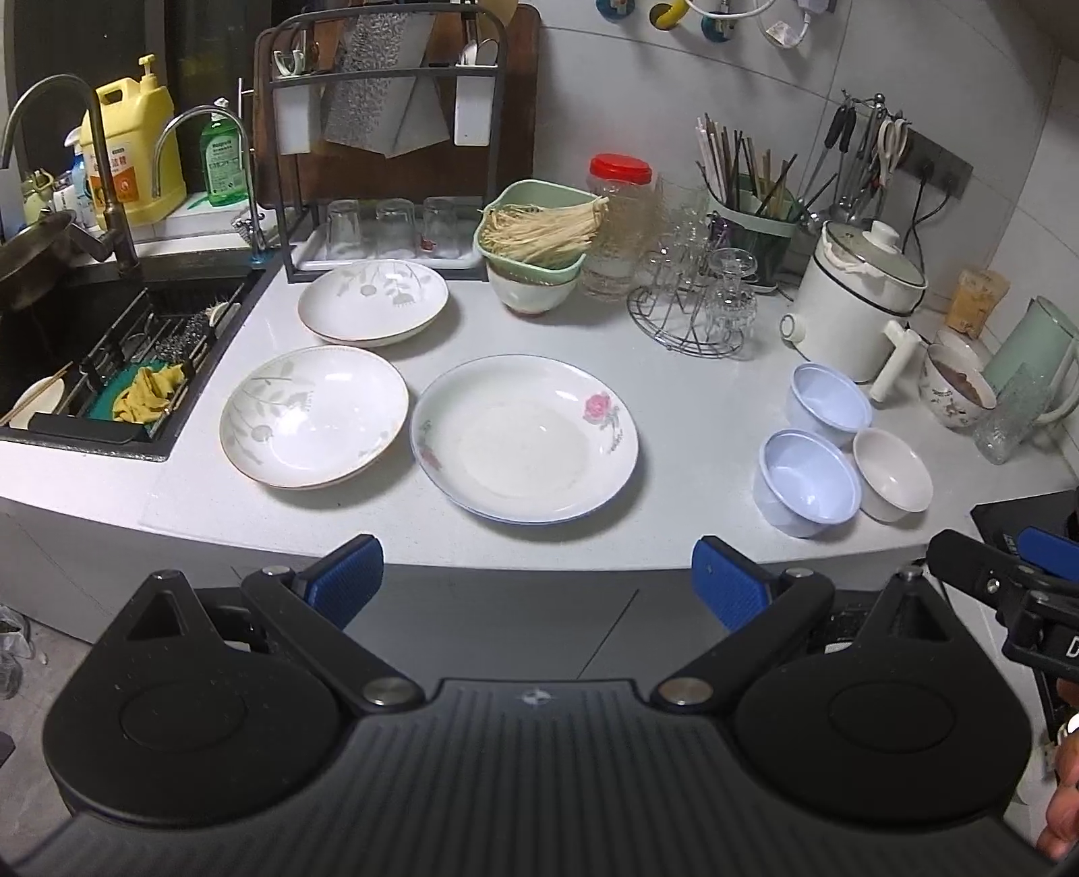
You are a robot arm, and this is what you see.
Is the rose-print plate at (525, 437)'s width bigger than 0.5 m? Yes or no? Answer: No.
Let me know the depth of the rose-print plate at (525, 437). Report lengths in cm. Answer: About 46.8 cm.
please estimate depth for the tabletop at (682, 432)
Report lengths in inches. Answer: About 19.9 in.
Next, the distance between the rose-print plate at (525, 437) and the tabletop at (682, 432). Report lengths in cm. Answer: About 16.4 cm.
